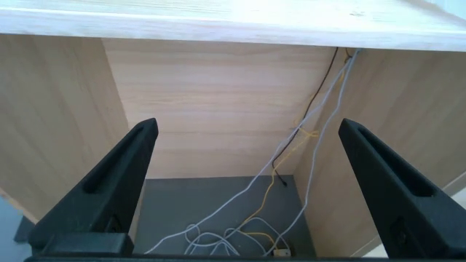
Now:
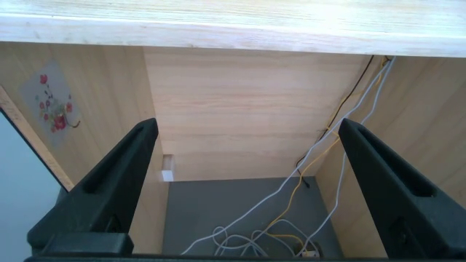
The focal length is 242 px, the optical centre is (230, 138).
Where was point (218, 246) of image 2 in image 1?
[190, 243]
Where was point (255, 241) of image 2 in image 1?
[227, 238]
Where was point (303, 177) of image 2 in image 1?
[279, 176]
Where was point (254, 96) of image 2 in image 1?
[221, 93]
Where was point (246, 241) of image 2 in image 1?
[218, 239]
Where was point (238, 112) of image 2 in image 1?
[206, 109]
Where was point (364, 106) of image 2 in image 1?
[332, 104]
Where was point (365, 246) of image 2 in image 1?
[333, 244]
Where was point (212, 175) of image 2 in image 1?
[188, 173]
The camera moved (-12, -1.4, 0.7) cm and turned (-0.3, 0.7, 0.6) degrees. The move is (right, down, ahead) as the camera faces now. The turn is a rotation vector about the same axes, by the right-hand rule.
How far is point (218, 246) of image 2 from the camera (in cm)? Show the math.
Same point in image 1: (190, 243)
Lens distortion: small
With the camera's turn undone = (190, 243) rotated by (0.3, -0.7, -0.6) degrees = (188, 242)
Disparity in x = 188 - 218 = -30 px
Pixels from centre = 188 - 230 = -42 px
Depth = (focal length * move right - pixels from centre * move ahead) / disparity = (242 * (-12) - (-42) * 0.7) / (-30) = (-2904 - (-29.4)) / (-30) = -2874.6 / (-30) = 95.8 cm
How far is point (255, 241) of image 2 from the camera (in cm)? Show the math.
Same point in image 1: (227, 238)
Lens distortion: small
With the camera's turn undone = (227, 238) rotated by (0.3, -0.7, -0.6) degrees = (225, 237)
Disparity in x = 225 - 255 = -30 px
Pixels from centre = 225 - 230 = -5 px
Depth = (focal length * move right - pixels from centre * move ahead) / disparity = (242 * (-12) - (-5) * 0.7) / (-30) = (-2904 - (-3.5)) / (-30) = -2900.5 / (-30) = 96.7 cm
